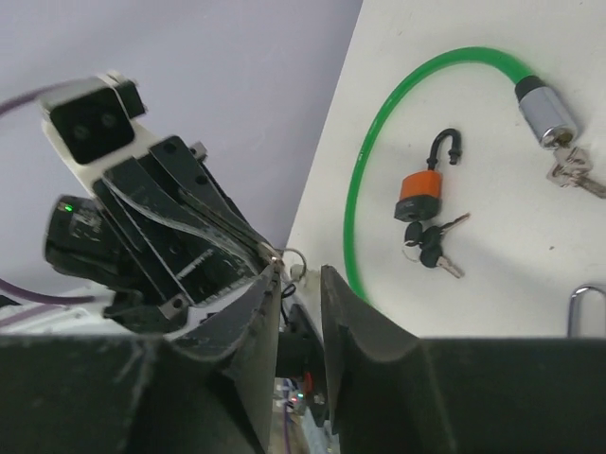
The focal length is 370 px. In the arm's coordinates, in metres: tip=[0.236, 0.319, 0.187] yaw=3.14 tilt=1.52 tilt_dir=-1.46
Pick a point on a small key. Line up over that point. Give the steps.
Small key: at (432, 257)
Going straight down, the gripper lands at: (580, 326)
Gap right in the image ~ -0.093 m
Gap up in the image ~ 0.089 m
Image right, in the arm's axes = (cos(yaw), sin(yaw)) = (cos(3.14), sin(3.14)) = (-1.000, 0.002)
Image up, in the arm's axes = (-sin(yaw), cos(yaw)) = (-0.002, -1.000)
Move = gap right * image right + gap up * image up = -0.093 * (-1.000, 0.002) + 0.089 * (-0.002, -1.000) = (0.093, -0.089) m
Target = tip + move = (0.236, 0.319) + (0.093, -0.089) = (0.329, 0.230) m
Distance to move = sqrt(0.093**2 + (-0.089)**2) = 0.129 m
Lined up to begin with (within 0.02 m)? 0.129 >= 0.02, so no
